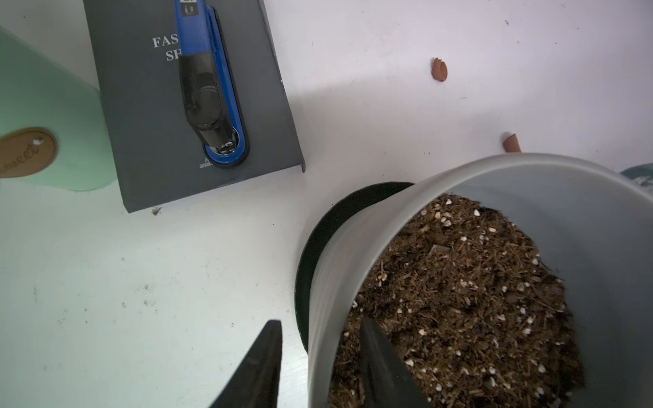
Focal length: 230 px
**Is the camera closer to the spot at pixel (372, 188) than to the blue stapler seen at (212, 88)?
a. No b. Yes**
a

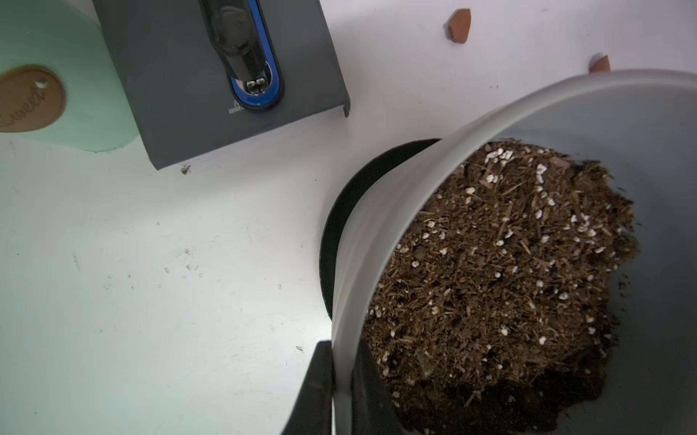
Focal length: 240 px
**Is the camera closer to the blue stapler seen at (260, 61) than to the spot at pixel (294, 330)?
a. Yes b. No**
a

